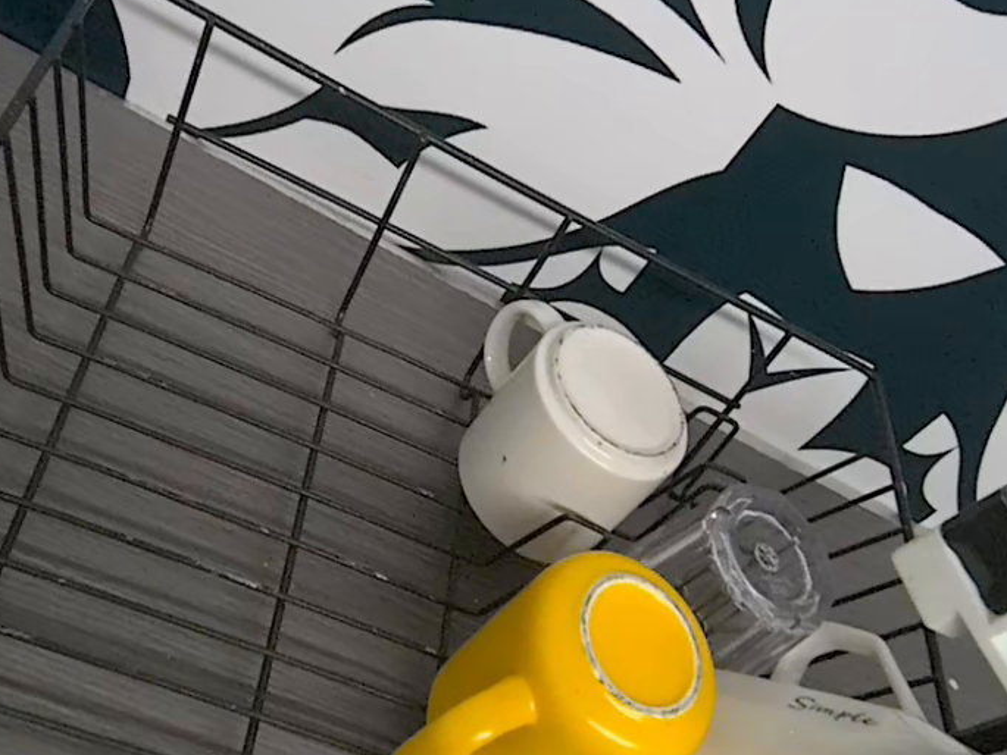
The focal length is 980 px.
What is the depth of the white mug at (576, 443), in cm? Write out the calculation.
True size ≈ 9.2 cm
Edge pixels: (476, 414), (674, 471)
Size in the image = sqrt((674 - 476)^2 + (471 - 414)^2) = 206 px
Depth = focal length * true size / size in the image = 980 * 9.2 / 206 = 43.8 cm
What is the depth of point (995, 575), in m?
0.287
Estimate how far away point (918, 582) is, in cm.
30.5
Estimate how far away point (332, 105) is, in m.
0.585
